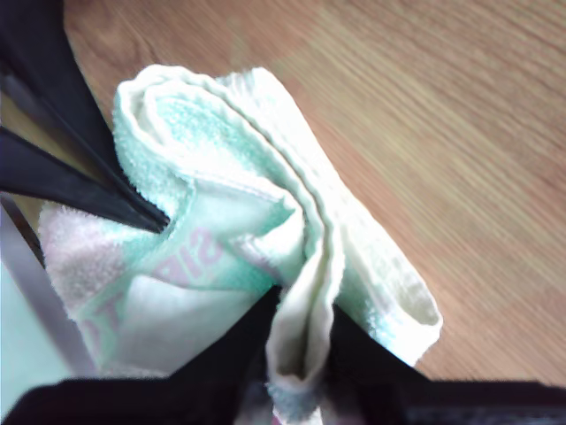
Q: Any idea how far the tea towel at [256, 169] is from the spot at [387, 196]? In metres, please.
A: 0.044
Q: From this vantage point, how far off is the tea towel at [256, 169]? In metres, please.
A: 0.123
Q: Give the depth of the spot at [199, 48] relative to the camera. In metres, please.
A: 0.165
